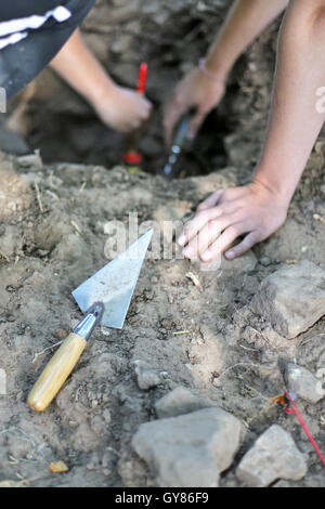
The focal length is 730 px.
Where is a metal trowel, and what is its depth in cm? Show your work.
Position in the image: (99, 312)
Edges: (31, 407), (151, 230)
Span in pixels = sqrt((151 - 31)^2 + (407 - 230)^2) = 214 px
True span ≈ 25.5 cm
Depth = focal length * true span / span in pixels = 730 * 25.5 / 214 = 87.0 cm
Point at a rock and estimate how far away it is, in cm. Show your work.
Position in the image: (190, 447)
Edges: (140, 456), (242, 436)
Span in pixels = sqrt((242 - 140)^2 + (456 - 436)^2) = 104 px
True span ≈ 10.4 cm
Depth = focal length * true span / span in pixels = 730 * 10.4 / 104 = 73.0 cm
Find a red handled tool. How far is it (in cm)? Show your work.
Position in the image: (140, 89)
Edges: (130, 165), (144, 62)
Span in pixels = sqrt((144 - 130)^2 + (165 - 62)^2) = 104 px
True span ≈ 18.0 cm
Depth = focal length * true span / span in pixels = 730 * 18.0 / 104 = 126.3 cm
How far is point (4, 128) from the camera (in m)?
1.285
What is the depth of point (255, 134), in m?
1.157
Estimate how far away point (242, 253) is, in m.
0.933
